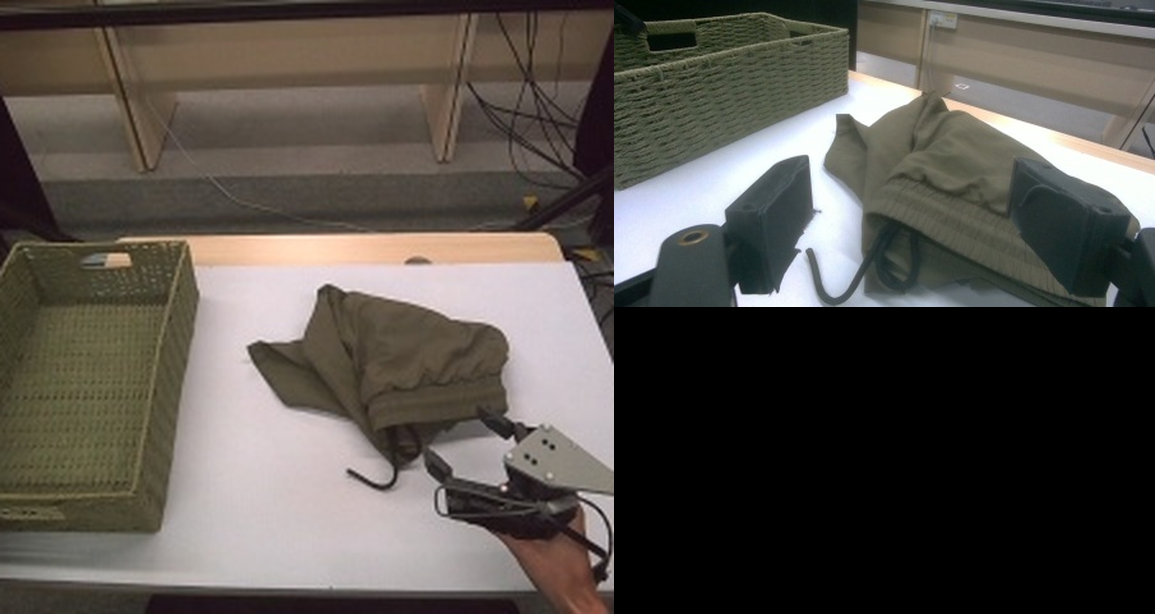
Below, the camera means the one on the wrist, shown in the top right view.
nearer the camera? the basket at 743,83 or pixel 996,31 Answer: The basket at 743,83
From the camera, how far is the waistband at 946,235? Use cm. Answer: Approx. 20.5 cm
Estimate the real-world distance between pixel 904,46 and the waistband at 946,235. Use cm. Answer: Approx. 173.0 cm
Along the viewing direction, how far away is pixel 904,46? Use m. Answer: Approx. 1.767 m
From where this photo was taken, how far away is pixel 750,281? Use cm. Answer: Approx. 6.8 cm
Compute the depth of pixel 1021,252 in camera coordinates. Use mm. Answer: Approx. 199 mm
